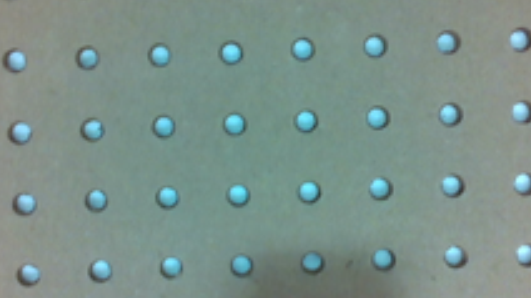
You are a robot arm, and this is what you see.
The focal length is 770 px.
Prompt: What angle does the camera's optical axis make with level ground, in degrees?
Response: About 88°.

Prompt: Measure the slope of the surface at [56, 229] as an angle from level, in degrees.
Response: About 0°.

